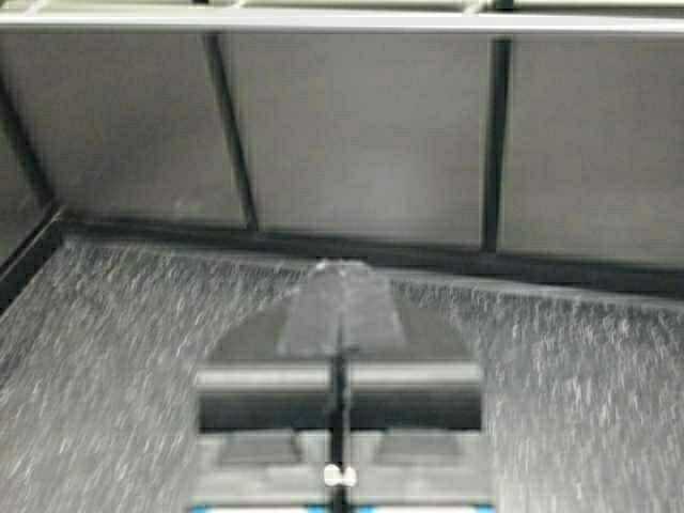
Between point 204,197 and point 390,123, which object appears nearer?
point 390,123

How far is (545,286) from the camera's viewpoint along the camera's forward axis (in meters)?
1.153

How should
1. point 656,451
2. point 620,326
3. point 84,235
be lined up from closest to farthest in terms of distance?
point 656,451
point 620,326
point 84,235

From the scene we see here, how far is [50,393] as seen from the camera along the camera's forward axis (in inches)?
43.58

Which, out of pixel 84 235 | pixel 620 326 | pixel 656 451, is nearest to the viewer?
pixel 656 451

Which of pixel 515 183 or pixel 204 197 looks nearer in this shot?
pixel 515 183

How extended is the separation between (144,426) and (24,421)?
19.9cm

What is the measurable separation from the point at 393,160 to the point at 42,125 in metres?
0.604

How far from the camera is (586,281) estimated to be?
109.0cm

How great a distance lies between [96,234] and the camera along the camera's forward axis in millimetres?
1313

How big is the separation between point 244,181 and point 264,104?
0.555 feet

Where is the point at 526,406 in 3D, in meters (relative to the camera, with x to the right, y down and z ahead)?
(0.228, 0.248, 1.016)

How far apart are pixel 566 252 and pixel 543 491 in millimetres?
356

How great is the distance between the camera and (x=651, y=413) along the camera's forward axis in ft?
3.238

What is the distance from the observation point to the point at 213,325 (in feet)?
3.882

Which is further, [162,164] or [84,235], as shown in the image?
[84,235]

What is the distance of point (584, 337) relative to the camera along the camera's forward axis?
3.602ft

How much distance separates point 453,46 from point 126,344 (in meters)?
0.736

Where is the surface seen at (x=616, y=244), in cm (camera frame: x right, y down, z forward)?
(36.4, 0.6, 102.3)

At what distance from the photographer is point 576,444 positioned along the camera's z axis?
3.162 ft

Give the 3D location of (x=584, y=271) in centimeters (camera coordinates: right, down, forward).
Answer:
(33.2, 5.0, 107.6)

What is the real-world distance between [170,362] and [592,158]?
735 millimetres

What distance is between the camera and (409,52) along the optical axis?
0.890m
